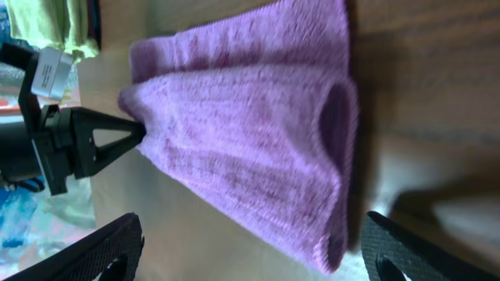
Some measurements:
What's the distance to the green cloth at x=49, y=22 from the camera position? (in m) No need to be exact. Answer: around 0.43 meters
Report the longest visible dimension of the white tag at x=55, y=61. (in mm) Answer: around 43 millimeters
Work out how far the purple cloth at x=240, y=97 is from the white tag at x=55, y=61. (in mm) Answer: around 198 millimeters
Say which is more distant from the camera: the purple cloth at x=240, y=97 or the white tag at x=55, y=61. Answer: the white tag
